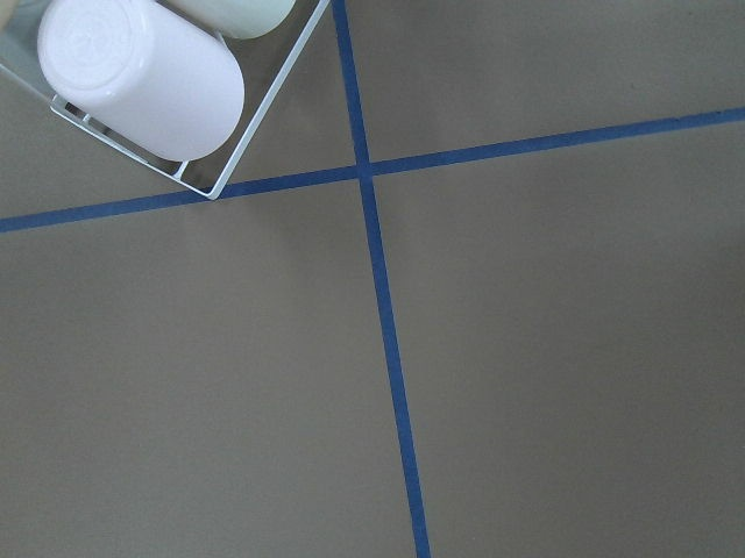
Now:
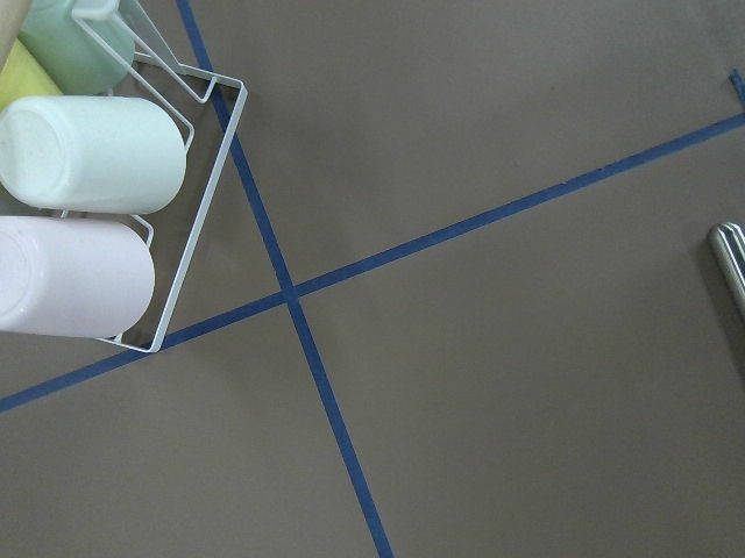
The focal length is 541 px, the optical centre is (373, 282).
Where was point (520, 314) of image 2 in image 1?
[598, 244]
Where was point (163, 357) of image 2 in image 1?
[220, 206]
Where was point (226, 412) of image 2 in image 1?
[274, 275]
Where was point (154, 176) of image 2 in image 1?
out of view
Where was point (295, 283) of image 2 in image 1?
[372, 159]
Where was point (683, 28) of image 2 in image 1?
out of view
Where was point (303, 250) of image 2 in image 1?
[387, 127]
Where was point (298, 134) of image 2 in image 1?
[408, 0]
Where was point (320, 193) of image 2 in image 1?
[418, 70]
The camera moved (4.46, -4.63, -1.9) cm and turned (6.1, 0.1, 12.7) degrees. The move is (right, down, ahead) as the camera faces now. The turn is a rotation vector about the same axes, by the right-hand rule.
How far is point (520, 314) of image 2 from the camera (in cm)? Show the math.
Match in image 1: (598, 244)
Lens distortion: small
Corrected for the turn = (598, 244) rotated by (-6.1, -0.1, -12.7) degrees = (588, 253)
Disparity in x = 588 − 520 = 68 px
Pixels from centre = 588 − 373 = 215 px
Depth = (focal length × move right − pixels from centre × move ahead) ÷ disparity = (541 × 4.46 − 215 × (-1.9)) ÷ 68 = (2412.86 − (-408.5)) ÷ 68 = 2821.36 ÷ 68 = 41.5 cm
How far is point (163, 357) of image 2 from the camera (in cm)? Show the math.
Match in image 1: (220, 206)
Lens distortion: small
Corrected for the turn = (220, 206) rotated by (-6.1, -0.1, -12.7) degrees = (213, 299)
Disparity in y = 299 − 357 = -58 px
Pixels from centre = 299 − 282 = 17 px
Depth = (focal length × move down − pixels from centre × move ahead) ÷ disparity = (541 × (-4.63) − 17 × (-1.9)) ÷ (-58) = (-2504.83 − (-32.3)) ÷ (-58) = -2472.53 ÷ (-58) = 42.6 cm
